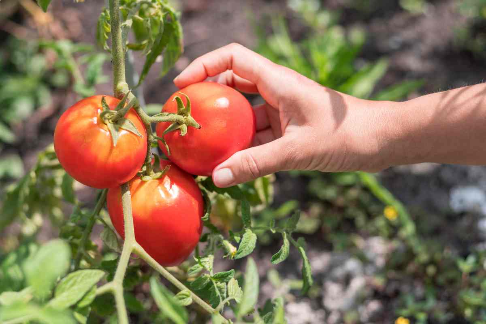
Of the surface at 245,64 and the ripe tomato located at 163,214, the one farther from the camera is the surface at 245,64.
The tomato cluster located at 126,159 is at a depth of 47.3 cm.
The distance from the ripe tomato located at 163,214 to the tomato cluster located at 126,159 is 5.2 cm.
